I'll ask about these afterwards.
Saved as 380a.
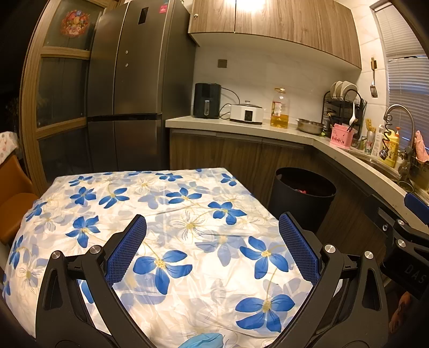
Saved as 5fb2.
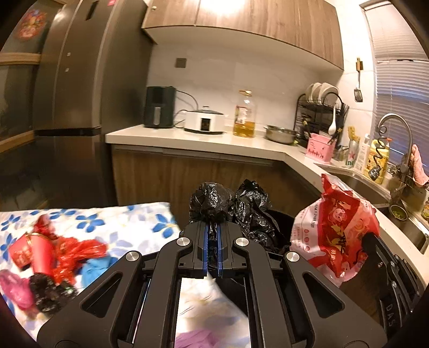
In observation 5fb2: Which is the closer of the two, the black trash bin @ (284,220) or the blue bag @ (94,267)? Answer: The blue bag is in front.
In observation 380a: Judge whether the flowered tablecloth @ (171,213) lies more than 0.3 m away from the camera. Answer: yes
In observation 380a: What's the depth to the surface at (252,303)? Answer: Depth: 0.193 m.
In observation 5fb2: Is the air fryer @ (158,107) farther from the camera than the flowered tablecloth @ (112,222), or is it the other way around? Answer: My answer is the air fryer.
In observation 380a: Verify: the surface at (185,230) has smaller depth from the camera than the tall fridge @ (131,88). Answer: yes
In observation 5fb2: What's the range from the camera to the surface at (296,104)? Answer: 1.241 m or so.
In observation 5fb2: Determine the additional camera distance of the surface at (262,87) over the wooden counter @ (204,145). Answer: The surface at (262,87) is 0.413 m farther back.
